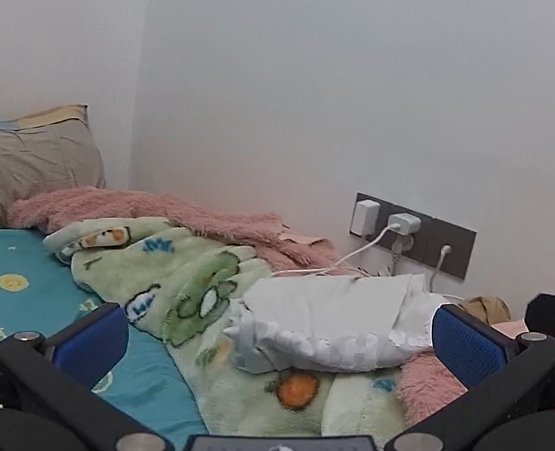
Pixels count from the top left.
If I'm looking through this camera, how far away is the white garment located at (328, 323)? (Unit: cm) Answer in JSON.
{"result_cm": 55.9}

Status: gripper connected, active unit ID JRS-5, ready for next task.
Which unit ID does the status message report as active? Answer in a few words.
JRS-5

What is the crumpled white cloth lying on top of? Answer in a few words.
A patterned, fuzzy blanket

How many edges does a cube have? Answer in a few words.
12 edges

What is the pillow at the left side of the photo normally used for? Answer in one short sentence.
It is used to support the head while resting or sleeping.

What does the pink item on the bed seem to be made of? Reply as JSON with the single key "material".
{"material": "fluffy fabric"}

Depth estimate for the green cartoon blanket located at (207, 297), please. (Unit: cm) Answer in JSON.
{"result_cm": 77.5}

